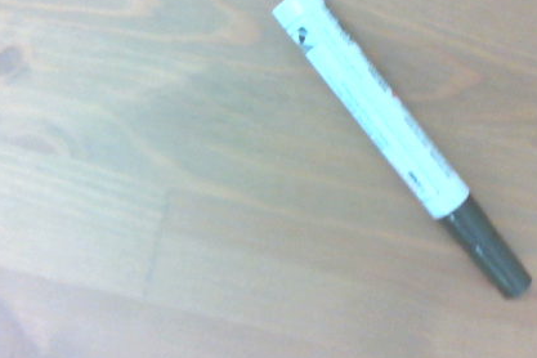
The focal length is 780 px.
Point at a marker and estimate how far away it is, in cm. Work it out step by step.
Location: (390, 130)
Edge pixels: (386, 159), (423, 131)
Size in the image = sqrt((423 - 386)**2 + (159 - 131)**2) = 46 px
Actual size ~ 1.6 cm
Depth = focal length * actual size / size in the image = 780 * 1.6 / 46 = 27.1 cm
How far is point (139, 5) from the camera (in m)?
0.288
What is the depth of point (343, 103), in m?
0.291
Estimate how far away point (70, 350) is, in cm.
30.0
